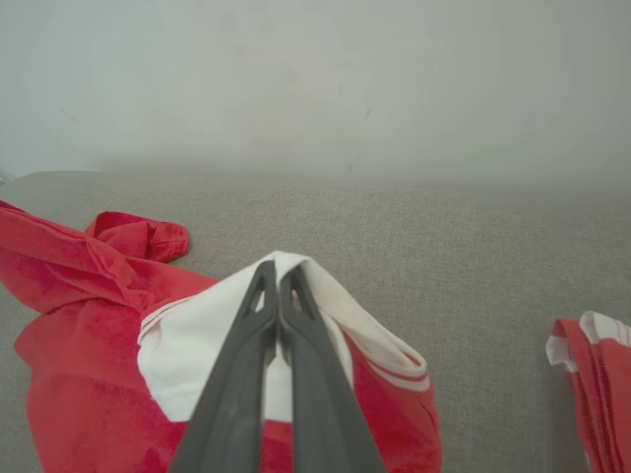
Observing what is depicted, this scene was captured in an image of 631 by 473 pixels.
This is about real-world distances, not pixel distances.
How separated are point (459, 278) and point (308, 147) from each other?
30.1 cm

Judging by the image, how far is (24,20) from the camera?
1.379ft

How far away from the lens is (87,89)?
1.621ft

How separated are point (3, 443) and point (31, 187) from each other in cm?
37.6

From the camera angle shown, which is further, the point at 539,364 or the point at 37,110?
the point at 37,110

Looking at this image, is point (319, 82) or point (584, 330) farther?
point (319, 82)

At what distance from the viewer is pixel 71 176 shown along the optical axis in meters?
0.440

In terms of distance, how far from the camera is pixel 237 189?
356 millimetres

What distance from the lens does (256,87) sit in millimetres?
418

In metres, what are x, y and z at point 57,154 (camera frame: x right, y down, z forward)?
(-0.580, -0.186, 0.666)

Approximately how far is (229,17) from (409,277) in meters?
0.346

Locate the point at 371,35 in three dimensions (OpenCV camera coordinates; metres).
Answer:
(0.058, -0.209, 0.336)

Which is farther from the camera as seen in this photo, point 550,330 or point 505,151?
point 505,151

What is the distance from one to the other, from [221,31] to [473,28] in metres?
0.271

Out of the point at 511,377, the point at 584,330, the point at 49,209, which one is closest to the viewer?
the point at 584,330

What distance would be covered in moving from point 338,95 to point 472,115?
0.509 ft

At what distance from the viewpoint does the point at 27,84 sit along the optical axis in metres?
0.521

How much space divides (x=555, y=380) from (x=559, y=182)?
12.07 inches

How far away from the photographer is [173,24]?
376 millimetres

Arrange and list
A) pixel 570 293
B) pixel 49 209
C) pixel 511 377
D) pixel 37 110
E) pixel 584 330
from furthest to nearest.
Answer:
pixel 37 110, pixel 49 209, pixel 570 293, pixel 511 377, pixel 584 330

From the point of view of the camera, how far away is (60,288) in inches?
9.17

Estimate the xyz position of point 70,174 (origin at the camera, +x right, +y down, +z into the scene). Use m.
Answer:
(-0.364, -0.093, 0.443)

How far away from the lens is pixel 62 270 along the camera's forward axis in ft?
0.746
